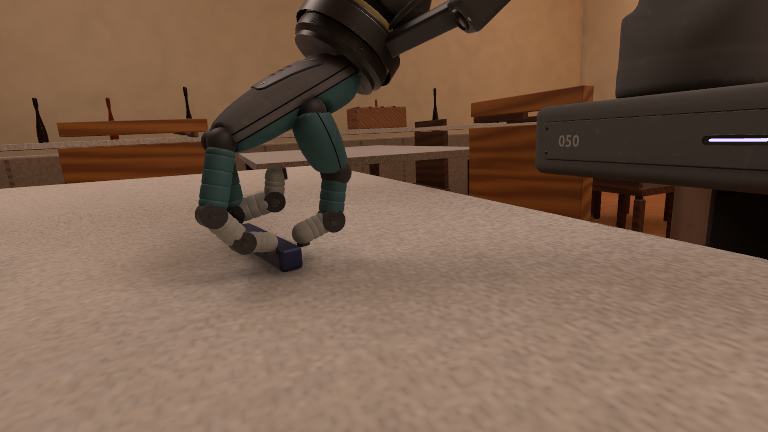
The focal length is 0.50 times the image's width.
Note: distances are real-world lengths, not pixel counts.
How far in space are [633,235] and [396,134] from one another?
5258 mm

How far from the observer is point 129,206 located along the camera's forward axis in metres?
0.50

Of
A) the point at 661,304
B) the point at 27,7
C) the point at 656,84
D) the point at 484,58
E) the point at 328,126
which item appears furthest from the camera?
the point at 484,58

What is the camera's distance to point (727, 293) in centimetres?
16.9

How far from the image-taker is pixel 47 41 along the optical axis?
12.616 feet

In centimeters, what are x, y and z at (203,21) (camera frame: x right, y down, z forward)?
(-198.1, -213.5, 431.2)

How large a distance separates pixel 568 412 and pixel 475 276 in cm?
10.1

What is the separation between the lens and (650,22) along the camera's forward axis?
1.289 ft

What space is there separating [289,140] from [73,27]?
7.675 ft

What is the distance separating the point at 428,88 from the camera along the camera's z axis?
5.46 metres

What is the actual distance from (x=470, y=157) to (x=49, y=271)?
1.03m

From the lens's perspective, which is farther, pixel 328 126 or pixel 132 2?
pixel 132 2

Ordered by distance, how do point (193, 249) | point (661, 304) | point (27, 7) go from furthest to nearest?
point (27, 7) > point (193, 249) > point (661, 304)

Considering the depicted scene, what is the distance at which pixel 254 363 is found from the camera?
0.13 m

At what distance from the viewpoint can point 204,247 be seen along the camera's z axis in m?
0.28

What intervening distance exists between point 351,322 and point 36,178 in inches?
134.14

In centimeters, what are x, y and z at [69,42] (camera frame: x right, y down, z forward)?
(-313.0, -172.7, 391.0)

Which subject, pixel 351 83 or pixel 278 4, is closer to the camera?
pixel 351 83

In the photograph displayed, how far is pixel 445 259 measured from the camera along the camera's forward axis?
0.23 metres

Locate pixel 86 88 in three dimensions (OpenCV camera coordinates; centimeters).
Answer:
(-304.6, -130.6, 402.3)

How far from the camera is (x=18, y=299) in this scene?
0.20 meters

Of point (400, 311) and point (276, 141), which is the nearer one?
point (400, 311)

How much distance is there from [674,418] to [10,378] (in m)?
0.20
